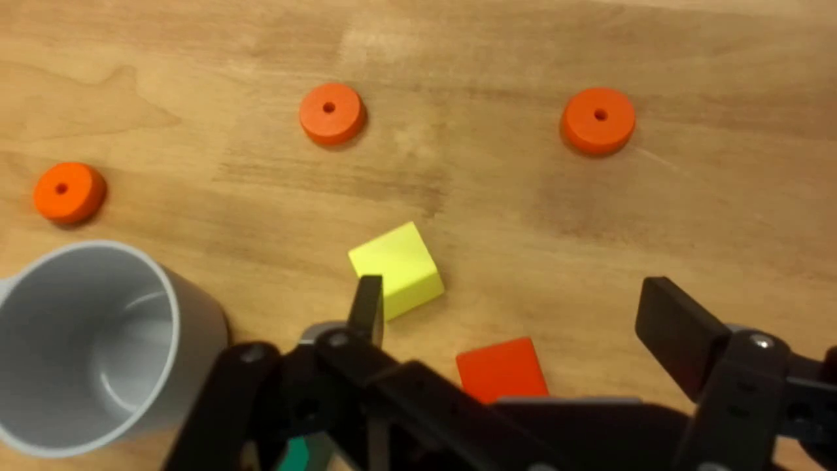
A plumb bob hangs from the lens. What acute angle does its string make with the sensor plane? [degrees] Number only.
71

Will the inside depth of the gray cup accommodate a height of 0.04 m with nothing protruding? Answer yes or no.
yes

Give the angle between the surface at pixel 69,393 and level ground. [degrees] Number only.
90

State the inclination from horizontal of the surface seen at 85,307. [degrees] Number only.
85

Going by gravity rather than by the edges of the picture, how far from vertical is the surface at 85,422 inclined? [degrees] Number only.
3

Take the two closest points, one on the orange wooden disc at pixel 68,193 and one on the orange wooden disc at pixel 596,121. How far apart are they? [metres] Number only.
0.26

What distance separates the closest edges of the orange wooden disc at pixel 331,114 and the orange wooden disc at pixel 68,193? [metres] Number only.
0.12

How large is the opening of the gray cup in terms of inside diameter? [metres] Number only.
0.08

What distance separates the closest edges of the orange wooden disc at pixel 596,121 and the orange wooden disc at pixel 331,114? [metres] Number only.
0.11

